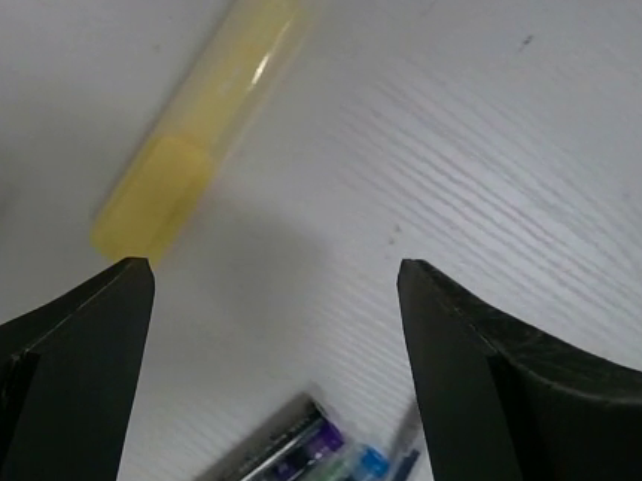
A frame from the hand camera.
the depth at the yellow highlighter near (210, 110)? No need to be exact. ~0.19 m
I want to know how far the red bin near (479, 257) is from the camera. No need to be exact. I'd need a view that shows the red bin, and this one doesn't.
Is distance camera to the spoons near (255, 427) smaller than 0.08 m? I'd need a view that shows the spoons, and this one doesn't.
